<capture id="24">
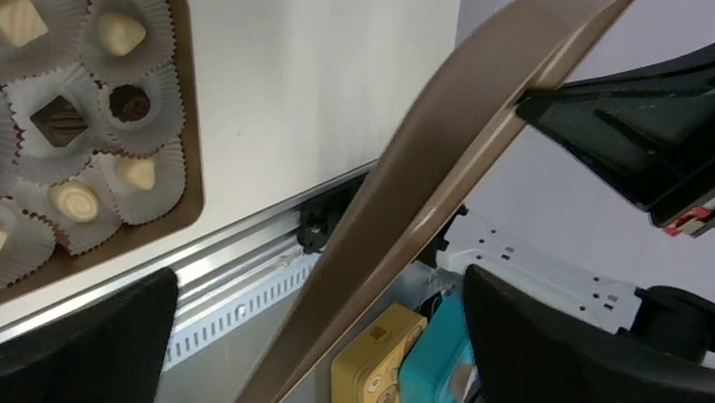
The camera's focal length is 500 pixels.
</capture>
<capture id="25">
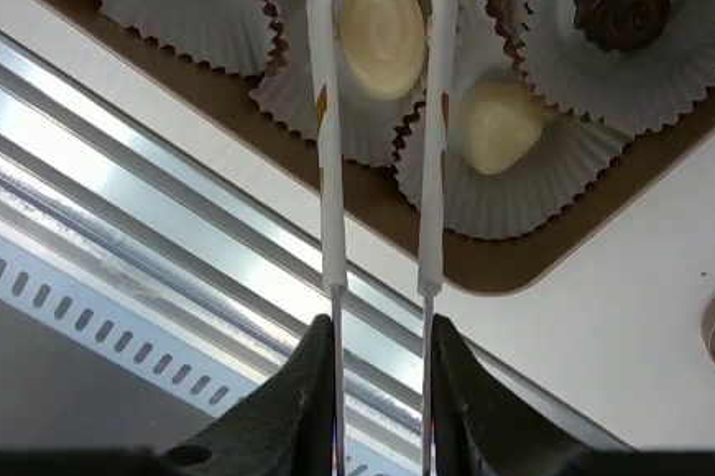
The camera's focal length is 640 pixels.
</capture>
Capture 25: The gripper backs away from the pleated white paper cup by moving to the left.
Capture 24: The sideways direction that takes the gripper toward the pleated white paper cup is left.
